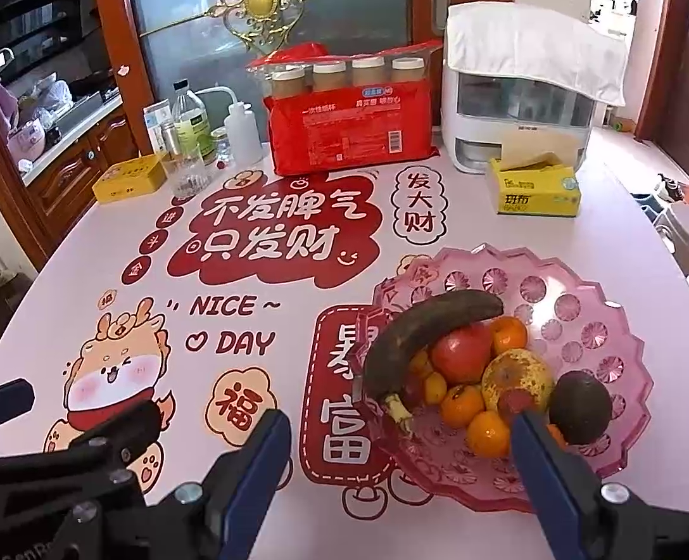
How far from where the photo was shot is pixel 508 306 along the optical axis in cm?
39.1

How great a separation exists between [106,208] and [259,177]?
1.258 feet

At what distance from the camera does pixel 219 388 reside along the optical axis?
1.298 feet

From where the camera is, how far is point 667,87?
6.469 feet

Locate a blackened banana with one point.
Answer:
(424, 335)

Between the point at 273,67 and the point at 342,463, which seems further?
the point at 273,67

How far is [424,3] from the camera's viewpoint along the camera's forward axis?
592 millimetres

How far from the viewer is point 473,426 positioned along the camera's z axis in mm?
288

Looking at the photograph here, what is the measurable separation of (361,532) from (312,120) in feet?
1.93

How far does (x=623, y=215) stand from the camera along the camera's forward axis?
52.4cm

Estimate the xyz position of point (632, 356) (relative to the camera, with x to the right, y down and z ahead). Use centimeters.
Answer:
(26.7, 6.8, 28.3)

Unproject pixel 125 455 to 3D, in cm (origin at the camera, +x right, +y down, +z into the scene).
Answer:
(-8.2, 6.0, 11.4)

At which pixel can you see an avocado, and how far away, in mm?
[579,405], 251 mm

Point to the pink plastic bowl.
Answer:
(589, 320)

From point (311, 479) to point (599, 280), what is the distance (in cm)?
42.8

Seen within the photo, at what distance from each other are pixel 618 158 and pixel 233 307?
8.991ft

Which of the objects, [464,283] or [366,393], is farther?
[464,283]

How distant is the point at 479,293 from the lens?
308mm

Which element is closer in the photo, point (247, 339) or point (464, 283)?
point (464, 283)

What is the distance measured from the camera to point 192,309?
19.15 inches
